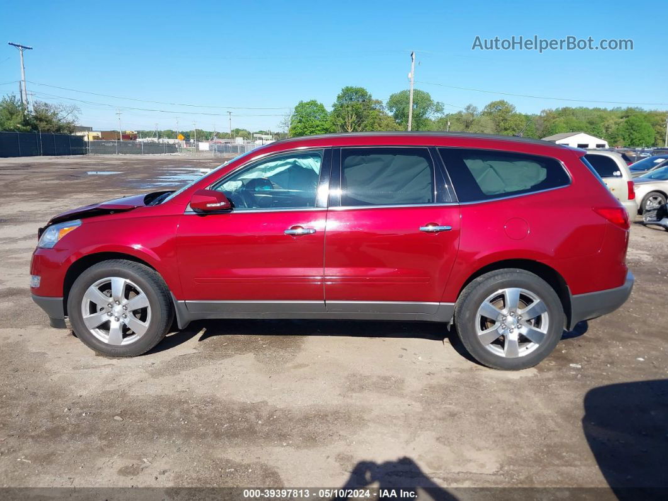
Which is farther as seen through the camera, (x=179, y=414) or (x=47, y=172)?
(x=47, y=172)

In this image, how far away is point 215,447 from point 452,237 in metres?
2.31

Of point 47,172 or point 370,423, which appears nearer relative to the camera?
point 370,423

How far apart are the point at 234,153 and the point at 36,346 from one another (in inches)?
2928

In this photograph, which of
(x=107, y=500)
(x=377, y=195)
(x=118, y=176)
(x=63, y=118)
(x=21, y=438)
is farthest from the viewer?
(x=63, y=118)

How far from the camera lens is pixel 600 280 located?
421 centimetres

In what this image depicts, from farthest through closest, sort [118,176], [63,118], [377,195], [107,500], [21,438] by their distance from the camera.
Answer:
[63,118]
[118,176]
[377,195]
[21,438]
[107,500]

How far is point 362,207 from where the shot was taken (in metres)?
4.21

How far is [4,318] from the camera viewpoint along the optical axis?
5.44m

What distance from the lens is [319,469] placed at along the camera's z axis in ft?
9.91

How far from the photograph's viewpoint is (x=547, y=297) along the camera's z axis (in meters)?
4.14

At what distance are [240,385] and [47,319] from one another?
8.72 feet

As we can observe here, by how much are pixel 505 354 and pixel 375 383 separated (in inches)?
43.4

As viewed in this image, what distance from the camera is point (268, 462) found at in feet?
10.1

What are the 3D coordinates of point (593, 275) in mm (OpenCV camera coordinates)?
(2087, 203, 4191)

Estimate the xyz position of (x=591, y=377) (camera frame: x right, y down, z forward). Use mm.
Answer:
(2095, 1031, 4238)

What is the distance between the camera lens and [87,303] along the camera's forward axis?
173 inches

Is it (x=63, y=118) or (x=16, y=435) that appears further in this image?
(x=63, y=118)

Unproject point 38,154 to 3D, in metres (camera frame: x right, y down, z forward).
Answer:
(-30.70, -9.96, 54.16)

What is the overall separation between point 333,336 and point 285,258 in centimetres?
116

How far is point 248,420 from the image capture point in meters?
3.54

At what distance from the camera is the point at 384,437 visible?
11.0ft

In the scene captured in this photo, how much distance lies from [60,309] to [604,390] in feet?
14.7
